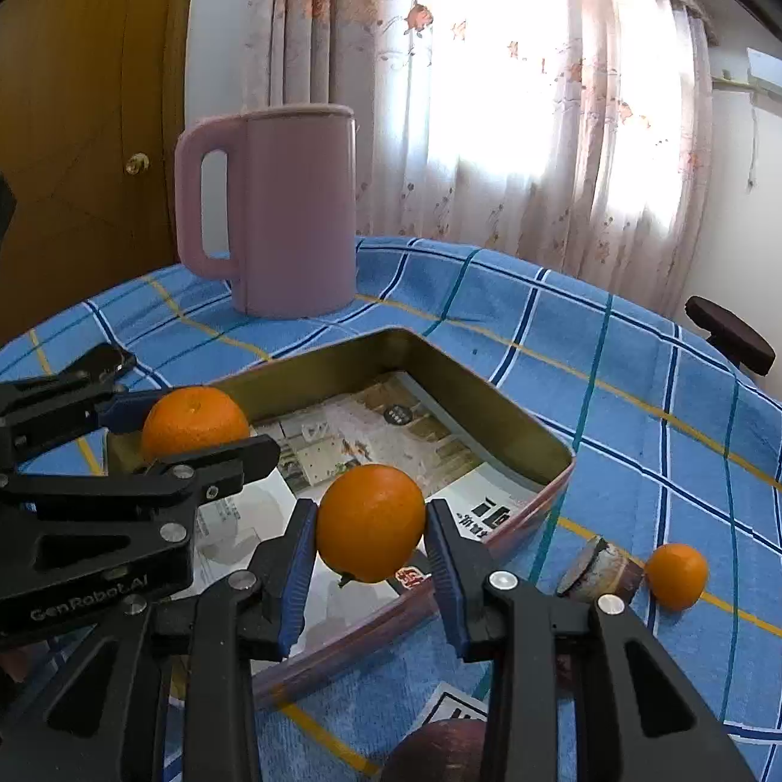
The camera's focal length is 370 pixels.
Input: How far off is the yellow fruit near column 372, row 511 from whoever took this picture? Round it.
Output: around 10 centimeters
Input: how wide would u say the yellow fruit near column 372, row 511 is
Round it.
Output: around 3 centimeters
